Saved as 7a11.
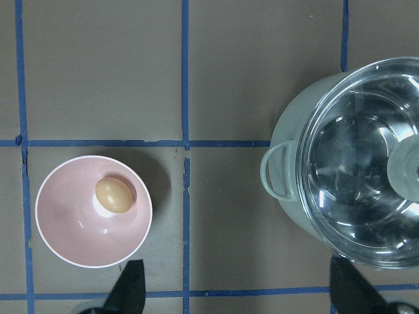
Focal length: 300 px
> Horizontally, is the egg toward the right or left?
Left.
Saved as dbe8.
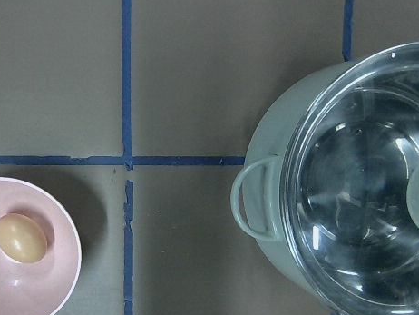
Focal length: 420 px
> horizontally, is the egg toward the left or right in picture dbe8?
Left.
